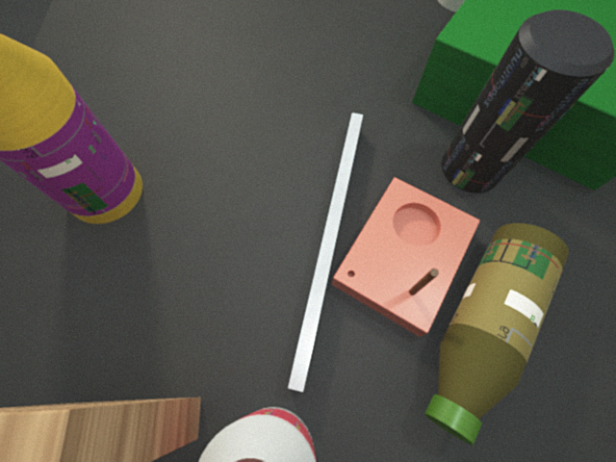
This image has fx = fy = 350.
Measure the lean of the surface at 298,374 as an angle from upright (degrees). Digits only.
90

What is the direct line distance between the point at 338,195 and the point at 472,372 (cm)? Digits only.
15

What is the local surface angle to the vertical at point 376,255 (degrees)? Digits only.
90

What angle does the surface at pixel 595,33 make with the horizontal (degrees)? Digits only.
0

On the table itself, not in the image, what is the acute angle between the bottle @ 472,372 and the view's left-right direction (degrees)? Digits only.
56

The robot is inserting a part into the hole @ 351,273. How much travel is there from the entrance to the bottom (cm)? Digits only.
1

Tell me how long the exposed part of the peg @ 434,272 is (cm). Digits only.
5

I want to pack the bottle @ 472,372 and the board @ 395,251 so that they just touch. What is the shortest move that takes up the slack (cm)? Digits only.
1

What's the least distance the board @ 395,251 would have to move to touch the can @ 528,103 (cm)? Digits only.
3

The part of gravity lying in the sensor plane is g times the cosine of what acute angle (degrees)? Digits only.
66

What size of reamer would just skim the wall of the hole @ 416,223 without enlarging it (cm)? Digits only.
4

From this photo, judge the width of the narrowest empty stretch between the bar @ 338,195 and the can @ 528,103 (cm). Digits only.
8

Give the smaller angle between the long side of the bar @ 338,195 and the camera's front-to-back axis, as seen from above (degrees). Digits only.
12

